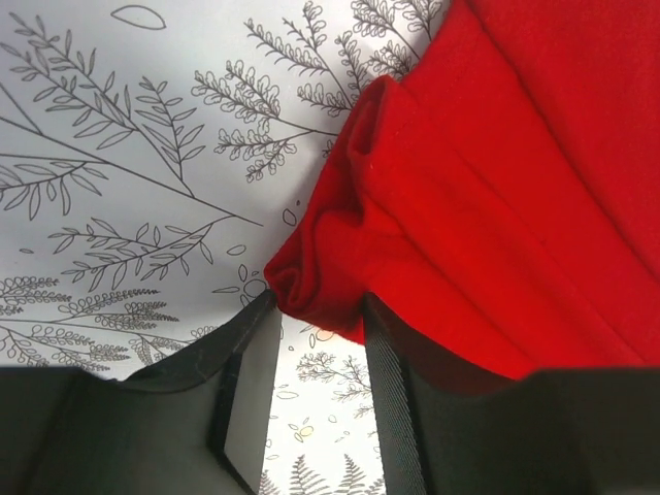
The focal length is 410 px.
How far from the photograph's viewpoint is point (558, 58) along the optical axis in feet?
0.46

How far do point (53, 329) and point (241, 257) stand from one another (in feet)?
0.20

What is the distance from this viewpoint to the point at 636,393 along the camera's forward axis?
0.03 metres

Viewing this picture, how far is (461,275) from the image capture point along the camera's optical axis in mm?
167

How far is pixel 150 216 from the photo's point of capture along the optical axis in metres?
0.12

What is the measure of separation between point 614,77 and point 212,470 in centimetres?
19.0

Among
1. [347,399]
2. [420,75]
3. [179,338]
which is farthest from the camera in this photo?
[347,399]

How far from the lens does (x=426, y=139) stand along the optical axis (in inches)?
5.07

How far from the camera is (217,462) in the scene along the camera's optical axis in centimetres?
6.8

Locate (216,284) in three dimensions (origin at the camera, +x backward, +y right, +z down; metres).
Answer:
(-0.139, -0.036, 0.011)

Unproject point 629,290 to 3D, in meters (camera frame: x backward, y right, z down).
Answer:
(-0.245, 0.189, 0.024)

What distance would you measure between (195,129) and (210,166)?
0.01m

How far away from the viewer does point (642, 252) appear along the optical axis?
0.740ft

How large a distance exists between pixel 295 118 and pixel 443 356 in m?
0.08

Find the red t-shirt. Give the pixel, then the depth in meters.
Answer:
(495, 186), 0.160 meters

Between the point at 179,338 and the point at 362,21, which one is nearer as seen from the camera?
the point at 362,21

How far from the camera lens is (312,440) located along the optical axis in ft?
0.67

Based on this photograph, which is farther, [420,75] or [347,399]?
[347,399]

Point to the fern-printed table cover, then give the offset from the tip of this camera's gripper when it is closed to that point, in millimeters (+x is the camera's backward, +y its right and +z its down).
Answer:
[124, 155], offset (41, -52, -44)
